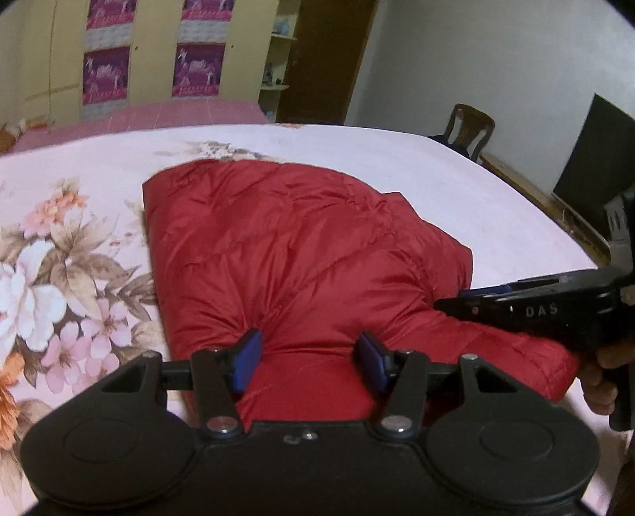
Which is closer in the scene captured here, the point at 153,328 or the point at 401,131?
the point at 153,328

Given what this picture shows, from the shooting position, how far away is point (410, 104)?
2249 mm

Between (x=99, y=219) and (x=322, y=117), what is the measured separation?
3039 millimetres

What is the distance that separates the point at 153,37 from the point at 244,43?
70.4 cm

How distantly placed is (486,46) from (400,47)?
957 mm

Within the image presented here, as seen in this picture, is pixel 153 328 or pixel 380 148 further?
pixel 380 148

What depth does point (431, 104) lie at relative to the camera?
205.5 cm

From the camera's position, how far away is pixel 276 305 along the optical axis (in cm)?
14.8

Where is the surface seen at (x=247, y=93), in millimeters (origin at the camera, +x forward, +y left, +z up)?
(2044, 519, 1405)

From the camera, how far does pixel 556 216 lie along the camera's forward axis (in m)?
1.102

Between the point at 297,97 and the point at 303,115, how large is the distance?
0.219 metres

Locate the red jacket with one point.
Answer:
(302, 254)

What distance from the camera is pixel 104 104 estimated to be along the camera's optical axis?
5.009 ft

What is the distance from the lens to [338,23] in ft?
7.008

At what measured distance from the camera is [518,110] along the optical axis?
1400 mm

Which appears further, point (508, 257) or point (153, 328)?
point (508, 257)

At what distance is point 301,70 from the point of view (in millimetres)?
2380

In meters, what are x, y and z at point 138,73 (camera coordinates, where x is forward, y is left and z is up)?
(1.521, 1.252, 1.415)

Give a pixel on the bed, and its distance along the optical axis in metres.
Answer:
(417,167), 0.517 metres
